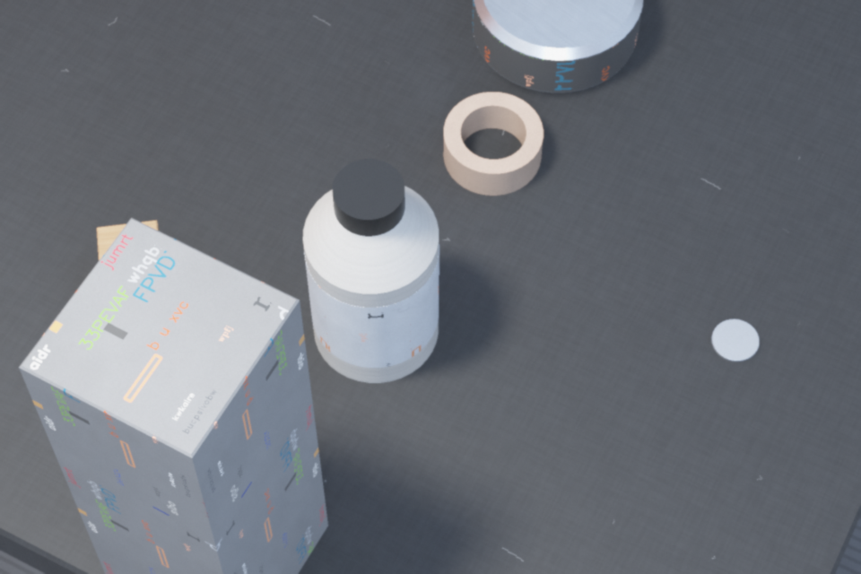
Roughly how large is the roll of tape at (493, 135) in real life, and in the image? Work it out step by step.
Real size ≈ 5.2 cm
Edge pixels: (493, 92), (493, 195)
Apparent size = 195 - 92 = 103 px
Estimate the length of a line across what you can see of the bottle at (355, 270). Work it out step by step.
Real size ≈ 5.6 cm
Edge pixels: (307, 270), (438, 270)
Apparent size = 438 - 307 = 131 px
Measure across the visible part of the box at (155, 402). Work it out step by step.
Real size ≈ 9.9 cm
Edge pixels: (40, 417), (309, 383)
Apparent size = sqrt((309 - 40)^2 + (417 - 383)^2) = 271 px
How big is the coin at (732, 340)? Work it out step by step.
Real size ≈ 2.2 cm
Edge pixels: (711, 340), (758, 340)
Apparent size = 758 - 711 = 47 px
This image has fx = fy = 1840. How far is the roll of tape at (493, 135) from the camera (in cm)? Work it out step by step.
Depth = focal length * real size / apparent size = 1840 * 5.2 / 103 = 92.9 cm
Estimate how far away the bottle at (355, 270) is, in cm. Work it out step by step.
Depth = focal length * real size / apparent size = 1840 * 5.6 / 131 = 78.7 cm
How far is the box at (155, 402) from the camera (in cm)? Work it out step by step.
Depth = focal length * real size / apparent size = 1840 * 9.9 / 271 = 67.2 cm
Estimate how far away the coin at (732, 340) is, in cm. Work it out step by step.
Depth = focal length * real size / apparent size = 1840 * 2.2 / 47 = 86.1 cm
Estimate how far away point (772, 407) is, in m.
0.837
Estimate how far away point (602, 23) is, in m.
0.903
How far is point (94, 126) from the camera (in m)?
0.916
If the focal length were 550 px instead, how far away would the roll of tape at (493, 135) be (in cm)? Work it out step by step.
Depth = focal length * real size / apparent size = 550 * 5.2 / 103 = 27.8 cm
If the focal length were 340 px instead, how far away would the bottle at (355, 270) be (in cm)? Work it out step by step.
Depth = focal length * real size / apparent size = 340 * 5.6 / 131 = 14.5 cm
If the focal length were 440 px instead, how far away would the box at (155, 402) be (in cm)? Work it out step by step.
Depth = focal length * real size / apparent size = 440 * 9.9 / 271 = 16.1 cm
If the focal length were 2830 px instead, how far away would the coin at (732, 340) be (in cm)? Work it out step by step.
Depth = focal length * real size / apparent size = 2830 * 2.2 / 47 = 132.5 cm
